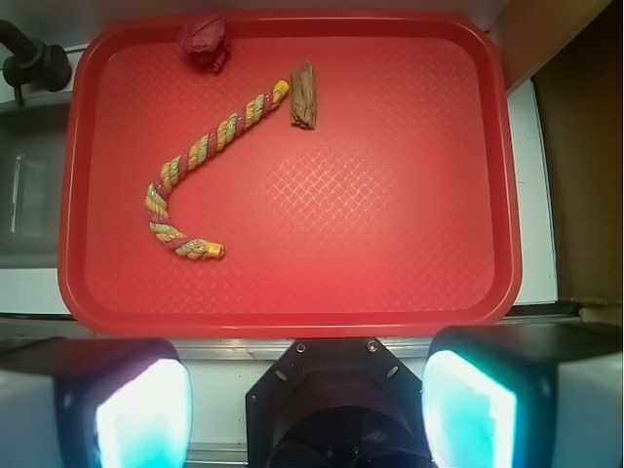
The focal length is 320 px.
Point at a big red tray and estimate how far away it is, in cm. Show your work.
Pixel: (409, 245)
Edge pixels: (64, 175), (513, 175)
Size in the image = 513 - 64 = 449 px
Actual size ≈ 41.3 cm
Depth = focal length · actual size / size in the image = 320 · 41.3 / 449 = 29.4 cm
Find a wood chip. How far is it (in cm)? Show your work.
Pixel: (304, 96)
Edge pixels: (303, 63), (303, 128)
Size in the image = 128 - 63 = 65 px
Actual size ≈ 6.2 cm
Depth = focal length · actual size / size in the image = 320 · 6.2 / 65 = 30.5 cm
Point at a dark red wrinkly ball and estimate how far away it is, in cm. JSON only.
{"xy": [203, 41], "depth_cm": 27.7}
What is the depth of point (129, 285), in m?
0.290
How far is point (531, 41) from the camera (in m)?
0.253
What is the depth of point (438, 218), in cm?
28.8
